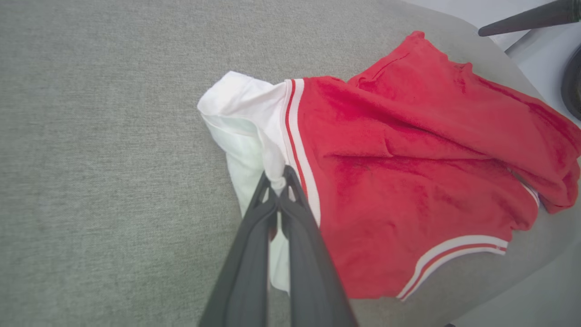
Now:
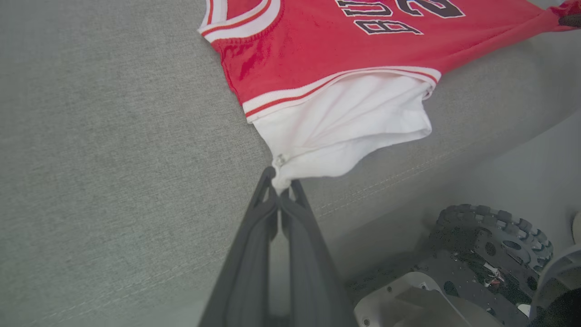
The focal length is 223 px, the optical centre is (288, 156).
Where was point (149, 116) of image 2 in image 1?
[49, 223]
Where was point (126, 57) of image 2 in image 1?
[50, 129]
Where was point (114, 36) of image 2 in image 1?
[46, 97]
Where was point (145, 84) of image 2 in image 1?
[60, 173]
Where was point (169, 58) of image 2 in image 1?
[105, 141]
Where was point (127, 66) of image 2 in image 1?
[46, 142]
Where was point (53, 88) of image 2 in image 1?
out of view
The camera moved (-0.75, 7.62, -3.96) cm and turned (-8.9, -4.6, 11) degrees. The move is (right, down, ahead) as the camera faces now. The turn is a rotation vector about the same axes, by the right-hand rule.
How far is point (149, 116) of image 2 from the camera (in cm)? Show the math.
Same point in image 1: (49, 223)
Lens distortion: too large to triangulate
Depth by eye ~ 17.9 cm
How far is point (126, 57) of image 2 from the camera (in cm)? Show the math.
Same point in image 1: (50, 129)
Lens distortion: too large to triangulate
Depth by eye ~ 19.1 cm
